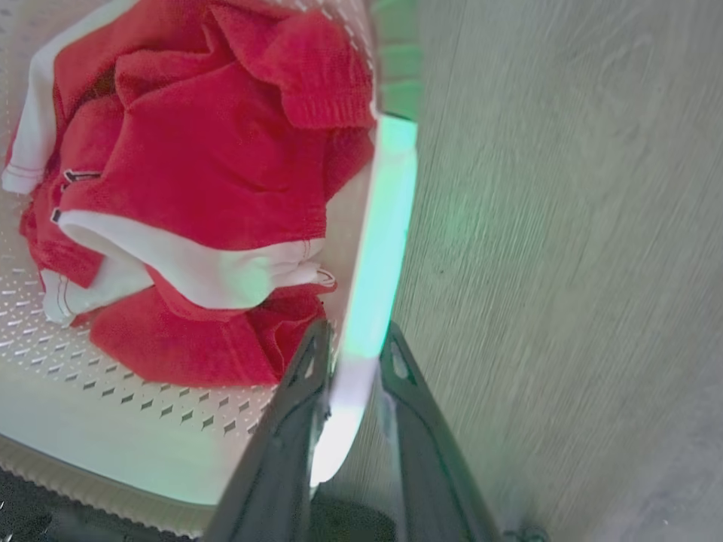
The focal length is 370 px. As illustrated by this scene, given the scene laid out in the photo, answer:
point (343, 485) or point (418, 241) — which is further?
point (343, 485)

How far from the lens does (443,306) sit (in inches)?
12.38

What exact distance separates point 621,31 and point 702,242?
5.97 inches

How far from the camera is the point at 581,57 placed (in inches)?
9.63

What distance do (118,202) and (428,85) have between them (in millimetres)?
221

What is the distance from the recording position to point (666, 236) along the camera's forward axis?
26.2 centimetres

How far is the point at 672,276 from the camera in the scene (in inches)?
10.53

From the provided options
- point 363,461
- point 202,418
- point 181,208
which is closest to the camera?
point 181,208

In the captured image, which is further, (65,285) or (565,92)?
(565,92)

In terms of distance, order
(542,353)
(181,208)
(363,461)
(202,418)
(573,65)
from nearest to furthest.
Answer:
(181,208) → (202,418) → (573,65) → (542,353) → (363,461)

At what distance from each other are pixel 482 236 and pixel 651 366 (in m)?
0.163

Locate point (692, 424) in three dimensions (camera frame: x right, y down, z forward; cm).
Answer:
(25.9, 12.0, 29.2)

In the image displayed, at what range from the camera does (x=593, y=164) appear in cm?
26.0

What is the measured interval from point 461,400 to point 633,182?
0.707ft

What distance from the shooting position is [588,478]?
326 millimetres

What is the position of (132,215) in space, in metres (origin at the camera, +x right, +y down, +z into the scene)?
(-0.095, -0.023, 0.150)

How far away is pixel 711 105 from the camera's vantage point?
0.234m

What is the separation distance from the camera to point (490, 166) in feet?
0.907

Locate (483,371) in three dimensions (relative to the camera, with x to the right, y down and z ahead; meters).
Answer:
(0.103, 0.086, 0.322)

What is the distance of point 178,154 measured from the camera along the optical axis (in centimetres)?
15.7

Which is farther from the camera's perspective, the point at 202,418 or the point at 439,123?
the point at 439,123

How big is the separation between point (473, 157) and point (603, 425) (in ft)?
0.801

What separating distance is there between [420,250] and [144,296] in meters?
0.200
